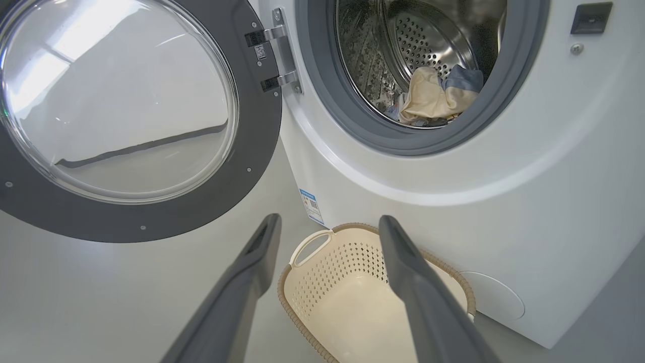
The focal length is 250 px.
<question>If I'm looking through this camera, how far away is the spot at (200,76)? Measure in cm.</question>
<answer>It's about 36.7 cm away.</answer>
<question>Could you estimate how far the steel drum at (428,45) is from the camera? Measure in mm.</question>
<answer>About 546 mm from the camera.</answer>
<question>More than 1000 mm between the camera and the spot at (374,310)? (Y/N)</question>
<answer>N.</answer>
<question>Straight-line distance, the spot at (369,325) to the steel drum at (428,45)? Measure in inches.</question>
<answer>About 23.7 in apart.</answer>
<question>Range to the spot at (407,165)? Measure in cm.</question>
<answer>Somewhere near 37.5 cm.</answer>
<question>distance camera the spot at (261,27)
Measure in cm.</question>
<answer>38.1 cm or so.</answer>
